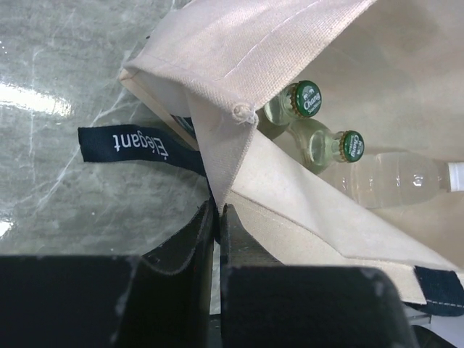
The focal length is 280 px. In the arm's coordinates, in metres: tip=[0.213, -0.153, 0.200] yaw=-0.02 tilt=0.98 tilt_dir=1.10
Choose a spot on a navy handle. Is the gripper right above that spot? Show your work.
Navy handle: at (134, 145)
Where the gripper would land: (130, 185)
Offset right in the image ≈ 0.002 m
Offset up in the image ≈ 0.044 m
Image right, in the arm's axes = (cos(yaw), sin(yaw)) = (cos(-0.02), sin(-0.02)) = (1.000, -0.020)
Image up, in the arm's axes = (-sin(yaw), cos(yaw)) = (0.020, 1.000)
Move = offset right × image right + offset up × image up = 0.002 × (1.000, -0.020) + 0.044 × (0.020, 1.000) = (0.003, 0.044) m
Goal = tip + move = (0.213, -0.153) + (0.003, 0.044) = (0.216, -0.109) m
Distance to move = √(0.003² + 0.044²) = 0.044 m
Lined up (within 0.02 m)? 0.044 ≥ 0.02, so no
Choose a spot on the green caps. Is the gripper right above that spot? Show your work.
Green caps: at (307, 98)
Where the gripper would land: (130, 185)
Offset right in the image ≈ 0.084 m
Offset up in the image ≈ 0.073 m
Image right, in the arm's axes = (cos(yaw), sin(yaw)) = (cos(-0.02), sin(-0.02)) = (1.000, -0.020)
Image up, in the arm's axes = (-sin(yaw), cos(yaw)) = (0.020, 1.000)
Move = offset right × image right + offset up × image up = 0.084 × (1.000, -0.020) + 0.073 × (0.020, 1.000) = (0.085, 0.071) m
Goal = tip + move = (0.213, -0.153) + (0.085, 0.071) = (0.298, -0.082) m
Distance to move = √(0.085² + 0.071²) = 0.111 m
Lined up (within 0.02 m)? 0.111 ≥ 0.02, so no
